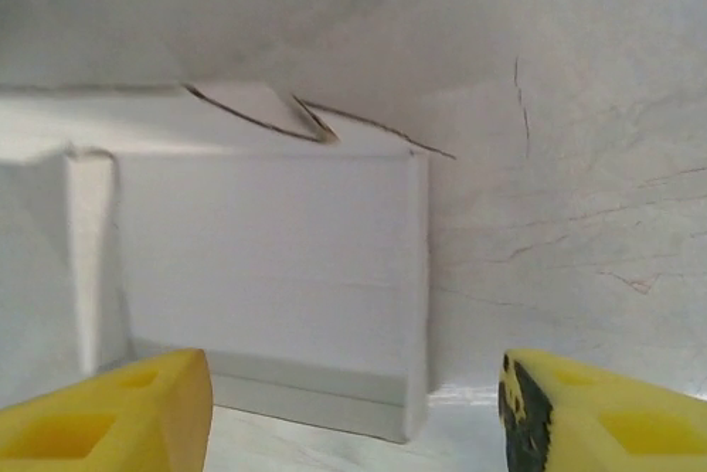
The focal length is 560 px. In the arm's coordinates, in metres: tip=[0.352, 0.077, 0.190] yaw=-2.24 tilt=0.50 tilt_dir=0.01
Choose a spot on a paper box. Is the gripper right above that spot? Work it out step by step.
Paper box: at (267, 253)
Spot straight below the gripper: (477, 215)
Gap right in the image ≈ -0.113 m
Gap up in the image ≈ -0.025 m
Image right, in the arm's axes = (cos(yaw), sin(yaw)) = (cos(-2.24), sin(-2.24)) = (-0.620, -0.784)
Image up, in the arm's axes = (-sin(yaw), cos(yaw)) = (0.784, -0.620)
Move = gap right × image right + gap up × image up = -0.113 × (-0.620, -0.784) + (-0.025) × (0.784, -0.620) = (0.050, 0.104) m
Target = tip + move = (0.352, 0.077) + (0.050, 0.104) = (0.402, 0.181) m
Distance to move = √(0.050² + 0.104²) = 0.115 m
Lined up (within 0.02 m)? 0.115 ≥ 0.02, so no
